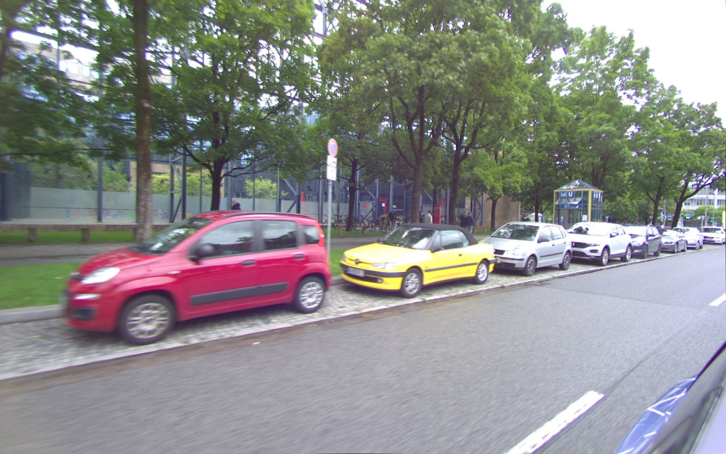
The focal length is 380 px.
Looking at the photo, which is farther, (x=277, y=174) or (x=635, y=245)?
(x=277, y=174)

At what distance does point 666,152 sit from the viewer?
27.6 m

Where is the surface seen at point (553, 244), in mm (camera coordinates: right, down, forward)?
(5848, 635, 11212)

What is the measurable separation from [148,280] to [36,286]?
3221 millimetres

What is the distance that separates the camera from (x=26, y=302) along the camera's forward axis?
535 cm

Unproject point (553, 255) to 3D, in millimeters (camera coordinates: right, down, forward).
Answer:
(5894, 963, 11317)

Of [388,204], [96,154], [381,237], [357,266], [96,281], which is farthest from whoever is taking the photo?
[388,204]

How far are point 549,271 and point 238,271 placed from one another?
31.2 feet

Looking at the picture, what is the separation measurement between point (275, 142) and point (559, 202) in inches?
877

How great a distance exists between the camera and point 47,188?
20.6 metres

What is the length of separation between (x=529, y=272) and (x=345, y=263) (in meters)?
5.80

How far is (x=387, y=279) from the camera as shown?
6985mm

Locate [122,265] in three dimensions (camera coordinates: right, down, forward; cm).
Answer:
(-267, 46, 426)

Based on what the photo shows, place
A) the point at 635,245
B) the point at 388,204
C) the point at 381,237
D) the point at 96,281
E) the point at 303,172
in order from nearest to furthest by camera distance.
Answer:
the point at 96,281, the point at 381,237, the point at 635,245, the point at 303,172, the point at 388,204

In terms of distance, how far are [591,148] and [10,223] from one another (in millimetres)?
39319

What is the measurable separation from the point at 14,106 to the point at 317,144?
13054 millimetres

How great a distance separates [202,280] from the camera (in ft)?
15.5

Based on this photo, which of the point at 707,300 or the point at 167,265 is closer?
the point at 167,265

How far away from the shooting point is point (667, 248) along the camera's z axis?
20267mm

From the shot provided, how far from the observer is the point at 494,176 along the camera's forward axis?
956 inches

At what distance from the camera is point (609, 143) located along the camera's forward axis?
2765cm

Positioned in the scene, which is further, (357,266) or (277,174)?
(277,174)

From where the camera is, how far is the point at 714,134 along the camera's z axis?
103ft
